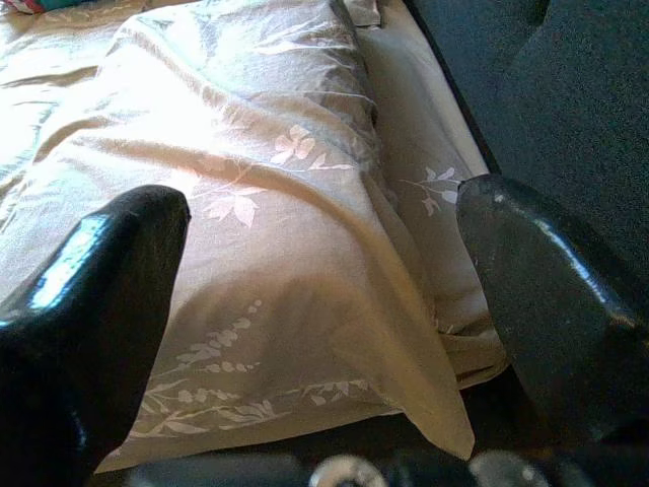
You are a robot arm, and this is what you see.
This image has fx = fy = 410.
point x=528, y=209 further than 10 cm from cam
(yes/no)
no
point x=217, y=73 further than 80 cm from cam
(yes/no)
no
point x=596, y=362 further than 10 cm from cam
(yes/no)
no
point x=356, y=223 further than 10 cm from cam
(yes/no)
yes
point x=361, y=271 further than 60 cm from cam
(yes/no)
no
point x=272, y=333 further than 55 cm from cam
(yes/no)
no
